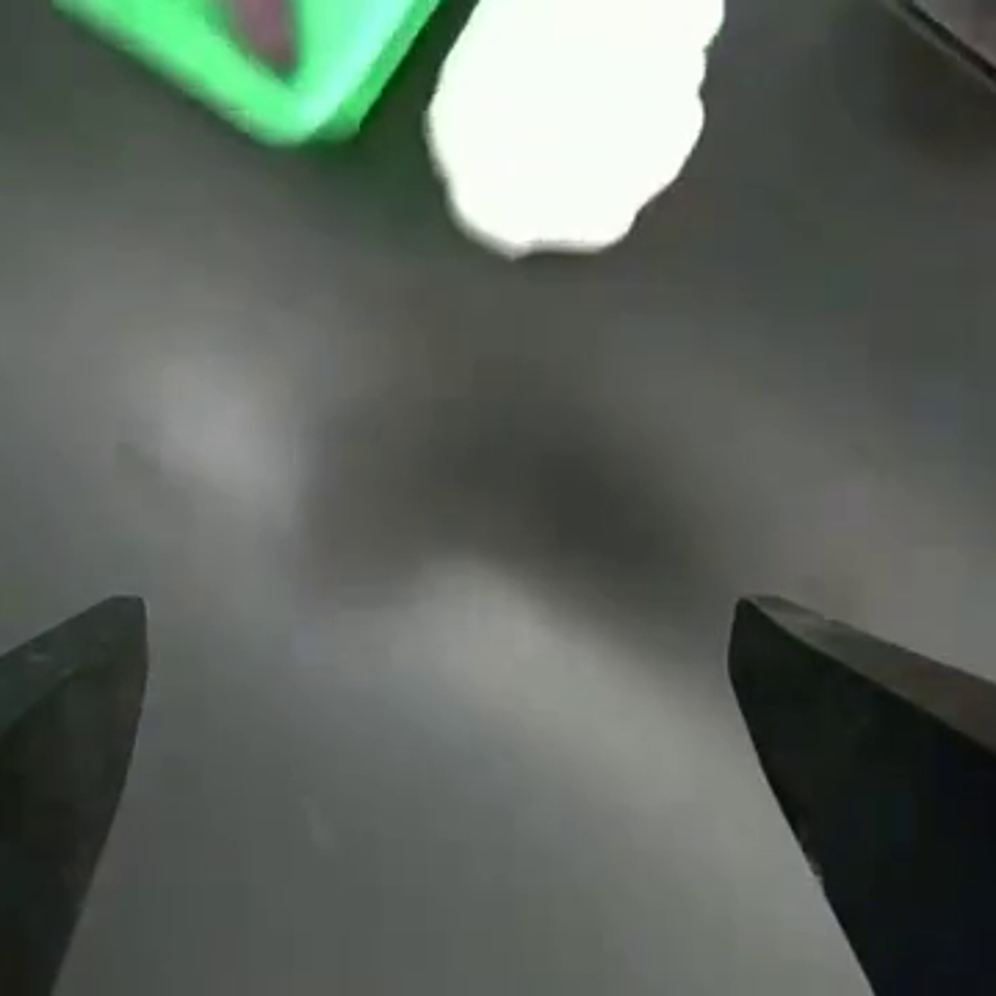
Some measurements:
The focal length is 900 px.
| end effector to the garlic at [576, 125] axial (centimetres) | 10.5 |
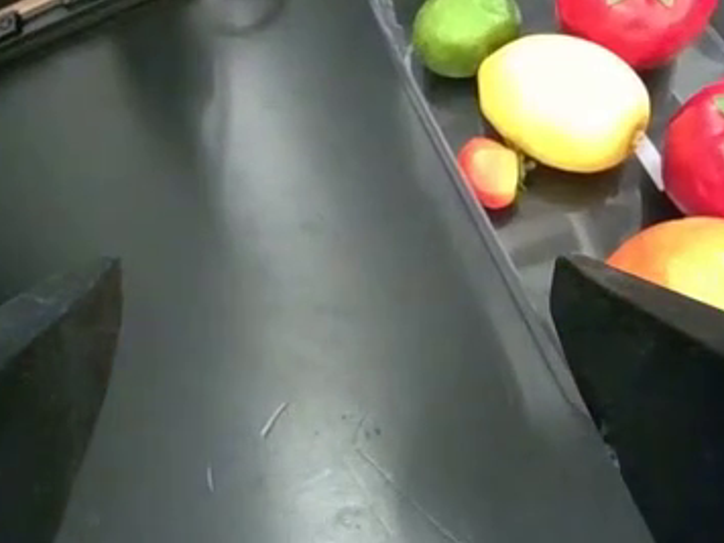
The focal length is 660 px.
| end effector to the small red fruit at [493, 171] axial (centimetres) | 18.8 |
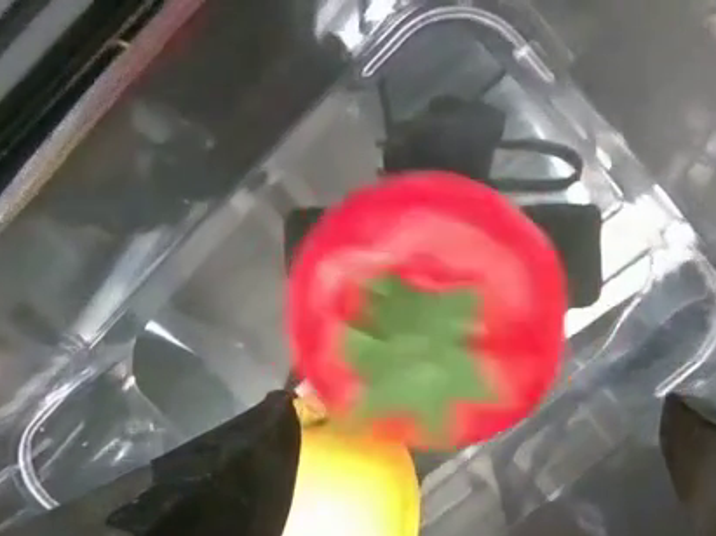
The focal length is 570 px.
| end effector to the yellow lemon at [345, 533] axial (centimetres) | 2.1 |
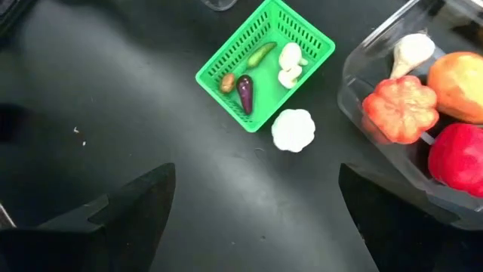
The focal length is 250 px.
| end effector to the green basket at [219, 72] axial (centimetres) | 27.0 |
